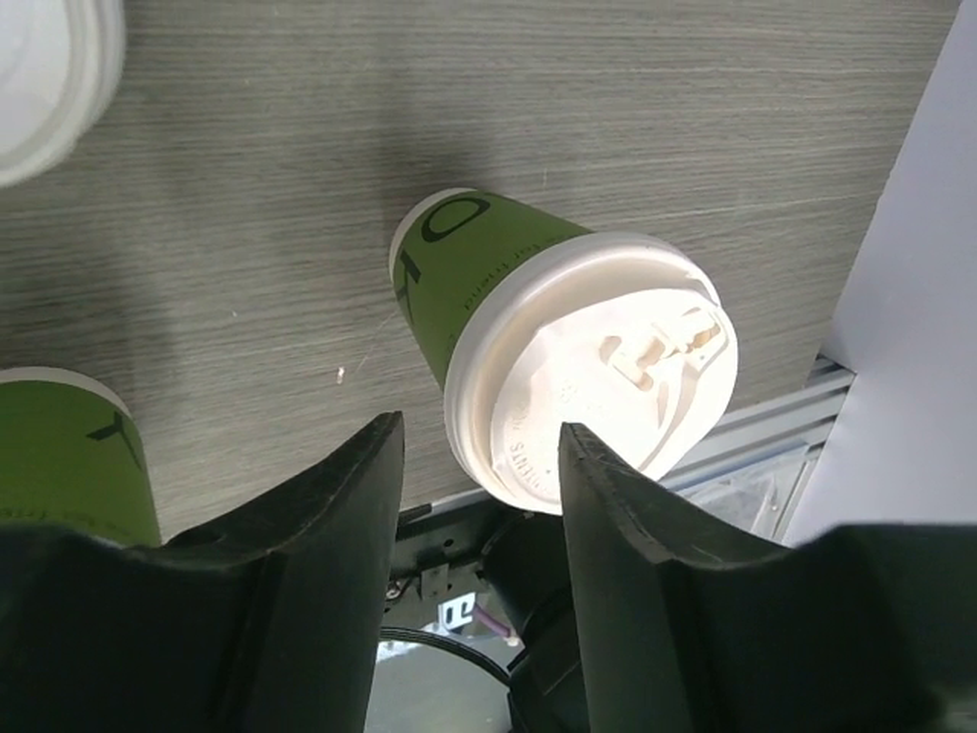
Query: Could you estimate how far the round white plastic sip lid at <608, 335> is from the fingertips of the gripper in cm? Leave out the unit.
Result: 4.4
Query: Align with the green cup at <72, 461>: left or right?
Result: left
Query: Estimate how much forward motion is left before the fingertips come level with the green cup at <72, 461>. [cm] Leave out the unit.
Result: 0.6
